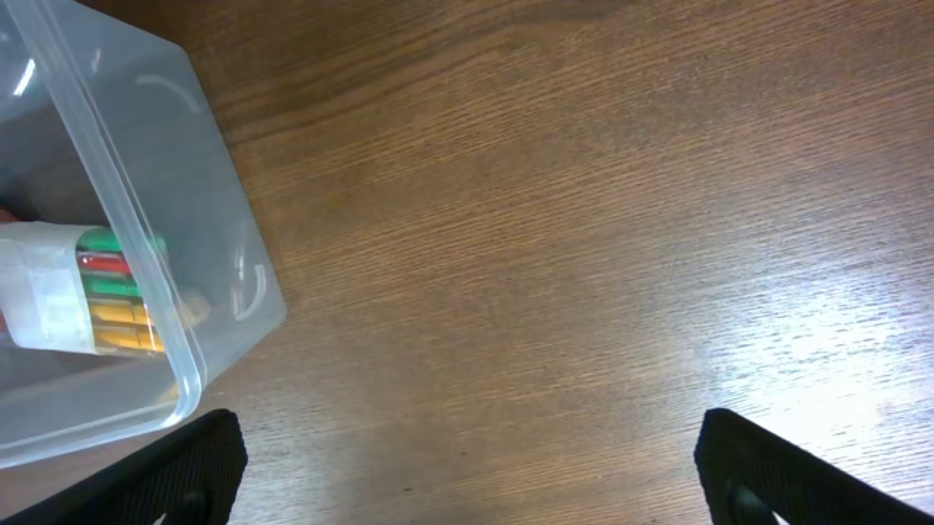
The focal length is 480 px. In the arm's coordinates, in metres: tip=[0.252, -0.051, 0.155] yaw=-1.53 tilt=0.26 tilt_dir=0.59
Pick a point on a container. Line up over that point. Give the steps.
Container: at (114, 159)
Where the gripper would land: (507, 262)
Error right in the image ≈ -0.143 m
Error up in the image ≈ 0.054 m
Image right, in the arm's axes = (cos(yaw), sin(yaw)) = (cos(-1.53), sin(-1.53)) = (0.041, -0.999)
Image up, in the arm's axes = (-sin(yaw), cos(yaw)) = (0.999, 0.041)
Move = error right × image right + error up × image up = -0.143 × (0.041, -0.999) + 0.054 × (0.999, 0.041) = (0.048, 0.145) m
Goal = tip + move = (0.252, -0.051) + (0.048, 0.145) = (0.300, 0.094) m
Distance to move = √(0.048² + 0.145²) = 0.153 m
Lined up to begin with (within 0.02 m)? 0.153 ≥ 0.02, so no
